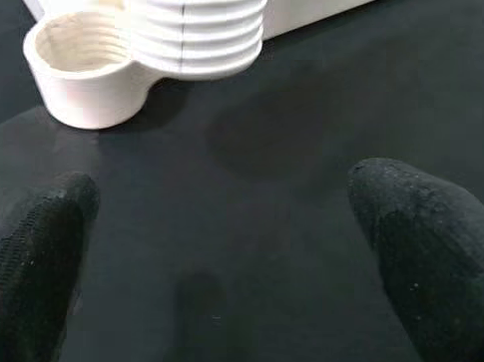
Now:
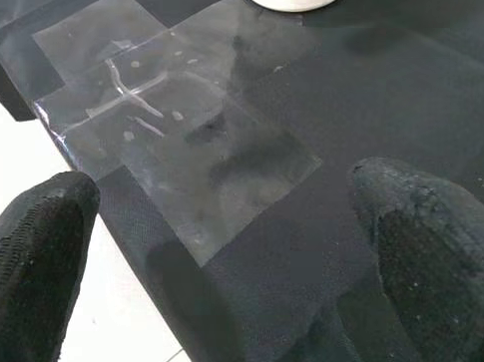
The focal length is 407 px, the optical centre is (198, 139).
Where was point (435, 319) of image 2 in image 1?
on the gripper
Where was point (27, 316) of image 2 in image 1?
on the gripper
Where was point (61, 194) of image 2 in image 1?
on the gripper
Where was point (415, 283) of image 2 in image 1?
on the gripper
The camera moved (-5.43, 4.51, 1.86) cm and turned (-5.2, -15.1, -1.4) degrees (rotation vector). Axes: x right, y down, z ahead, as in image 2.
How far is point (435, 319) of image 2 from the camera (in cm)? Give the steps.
Match in image 1: it moves with the camera, so can't triangulate
Depth ≈ 6.9 cm
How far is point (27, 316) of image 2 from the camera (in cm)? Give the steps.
Match in image 1: it moves with the camera, so can't triangulate
Depth ≈ 6.5 cm
